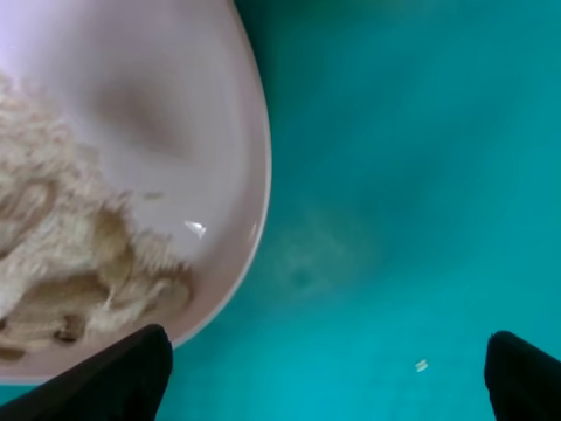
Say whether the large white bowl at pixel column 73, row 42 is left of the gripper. Yes
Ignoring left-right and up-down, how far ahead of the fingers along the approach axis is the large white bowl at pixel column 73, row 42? About 1.8 inches.
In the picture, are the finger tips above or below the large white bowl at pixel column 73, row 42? The finger tips appear below the large white bowl at pixel column 73, row 42 in the picture.
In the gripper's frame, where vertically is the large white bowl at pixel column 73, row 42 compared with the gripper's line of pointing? Go 2.7 inches up.
